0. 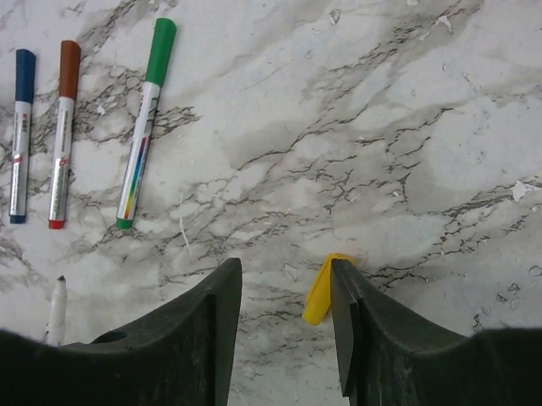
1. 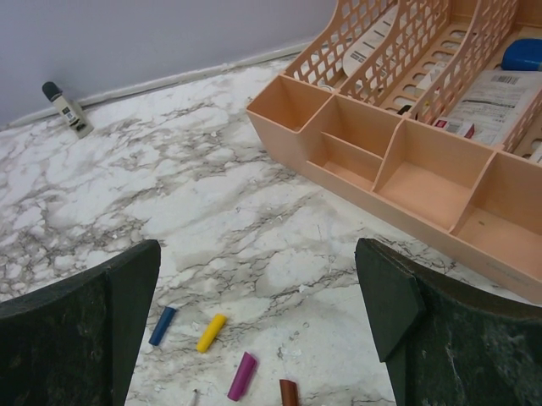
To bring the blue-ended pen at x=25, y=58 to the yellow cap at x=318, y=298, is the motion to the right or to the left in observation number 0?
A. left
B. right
B
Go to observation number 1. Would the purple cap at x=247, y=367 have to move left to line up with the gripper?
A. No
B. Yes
A
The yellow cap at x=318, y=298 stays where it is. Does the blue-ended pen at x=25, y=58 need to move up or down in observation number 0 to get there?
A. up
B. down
B
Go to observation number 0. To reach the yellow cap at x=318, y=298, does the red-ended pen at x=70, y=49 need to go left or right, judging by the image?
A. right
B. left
A
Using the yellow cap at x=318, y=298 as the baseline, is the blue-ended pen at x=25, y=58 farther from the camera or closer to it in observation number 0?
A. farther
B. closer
A
